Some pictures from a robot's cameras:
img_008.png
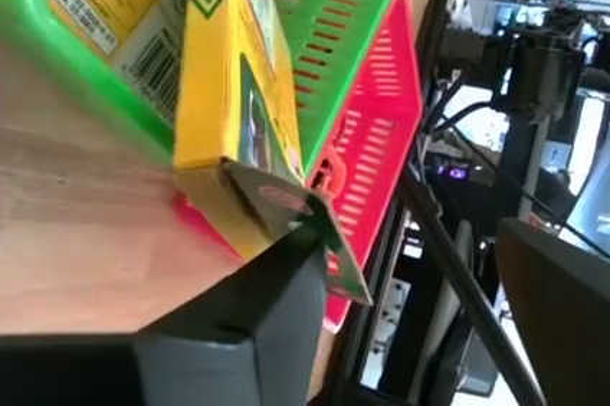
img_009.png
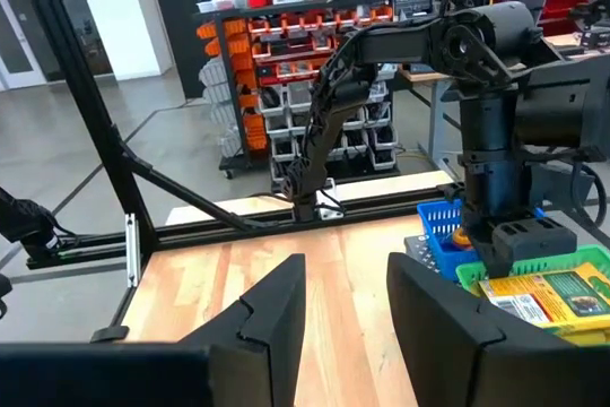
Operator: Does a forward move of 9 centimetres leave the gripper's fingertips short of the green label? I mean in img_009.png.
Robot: Yes.
